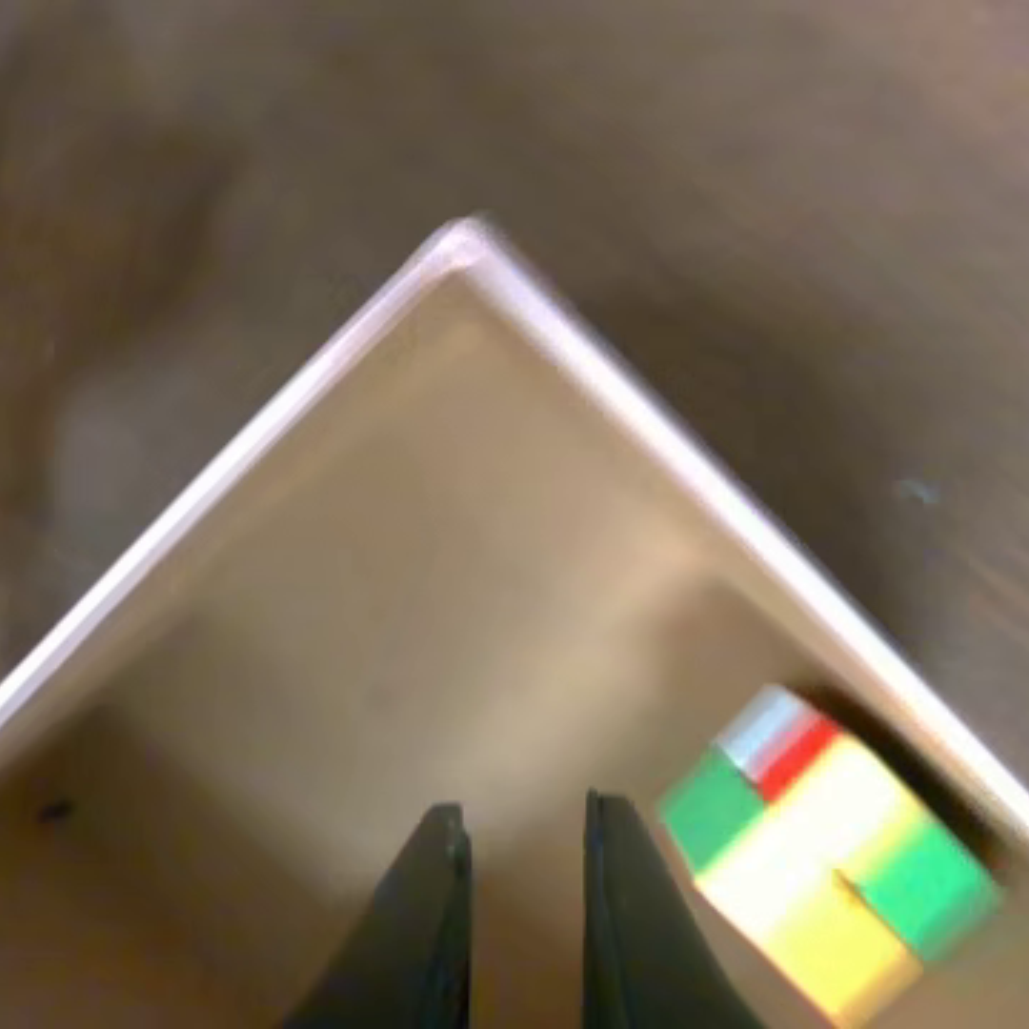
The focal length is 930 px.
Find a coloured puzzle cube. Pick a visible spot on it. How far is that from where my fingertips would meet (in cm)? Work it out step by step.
Where the fingertips would meet: at (501, 851), depth ≈ 9.5 cm
Coloured puzzle cube: at (827, 858), depth ≈ 21.0 cm
Ahead = object depth - fingertip depth = 21.0 - 9.5 = 11.5 cm
Right of the fingertips ≈ 7.4 cm
Down from the fingertips ≈ 4.4 cm
Total distance = √(ahead² + right² + down²) = √(11.5² + 7.4² + 4.4²) = 14.4 cm
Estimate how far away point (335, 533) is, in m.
0.252
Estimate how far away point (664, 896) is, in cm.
7.2
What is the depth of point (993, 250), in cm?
25.2
